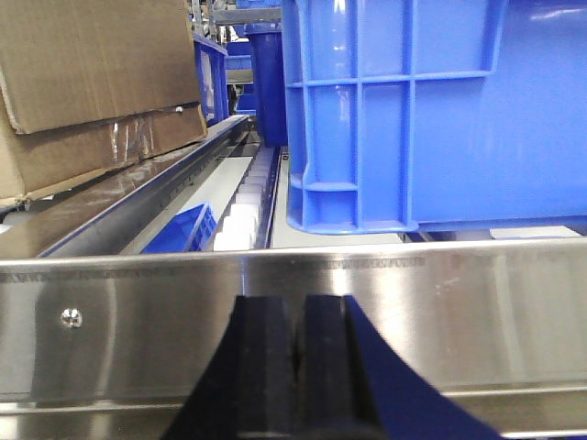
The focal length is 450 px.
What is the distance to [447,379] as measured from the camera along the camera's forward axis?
20.9 centimetres

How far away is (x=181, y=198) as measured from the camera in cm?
49.7

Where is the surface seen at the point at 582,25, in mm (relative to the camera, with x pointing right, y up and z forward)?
(147, 92, 231)

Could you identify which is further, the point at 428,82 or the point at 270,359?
the point at 428,82

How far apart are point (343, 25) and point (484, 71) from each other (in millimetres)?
76

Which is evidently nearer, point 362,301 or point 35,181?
point 362,301

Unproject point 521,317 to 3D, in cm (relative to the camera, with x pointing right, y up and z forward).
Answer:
(10.3, -5.0, 20.6)

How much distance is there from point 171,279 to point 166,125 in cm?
34.0

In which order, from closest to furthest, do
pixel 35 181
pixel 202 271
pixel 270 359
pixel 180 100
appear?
pixel 270 359, pixel 202 271, pixel 35 181, pixel 180 100

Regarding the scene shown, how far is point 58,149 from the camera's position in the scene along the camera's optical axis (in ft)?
1.121

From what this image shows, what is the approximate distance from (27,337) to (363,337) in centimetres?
17.2

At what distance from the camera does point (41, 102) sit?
0.320 meters

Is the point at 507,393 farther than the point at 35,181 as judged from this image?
No

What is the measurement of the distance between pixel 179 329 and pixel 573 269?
0.583 ft

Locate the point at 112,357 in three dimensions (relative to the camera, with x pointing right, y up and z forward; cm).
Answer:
(-8.1, -6.8, 20.4)

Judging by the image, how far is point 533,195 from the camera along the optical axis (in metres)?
0.260

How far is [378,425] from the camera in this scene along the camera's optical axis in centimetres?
6.4

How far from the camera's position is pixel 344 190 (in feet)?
0.840

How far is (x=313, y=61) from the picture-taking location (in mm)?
243

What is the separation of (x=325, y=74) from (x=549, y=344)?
0.171m

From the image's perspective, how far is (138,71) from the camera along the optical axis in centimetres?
45.0

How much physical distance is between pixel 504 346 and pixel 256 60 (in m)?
0.574

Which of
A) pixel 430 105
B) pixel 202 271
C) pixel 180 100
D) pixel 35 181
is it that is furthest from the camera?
pixel 180 100
